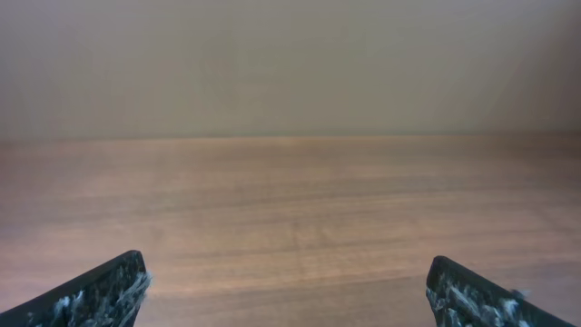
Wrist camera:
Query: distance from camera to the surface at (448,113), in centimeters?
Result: 68.5 cm
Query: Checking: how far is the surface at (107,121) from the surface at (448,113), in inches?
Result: 29.0 in
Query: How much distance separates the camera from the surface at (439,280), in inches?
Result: 3.5 in
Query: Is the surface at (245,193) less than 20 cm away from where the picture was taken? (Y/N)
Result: N
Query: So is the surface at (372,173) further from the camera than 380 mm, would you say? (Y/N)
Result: Y
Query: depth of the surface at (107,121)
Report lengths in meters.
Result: 0.574 m
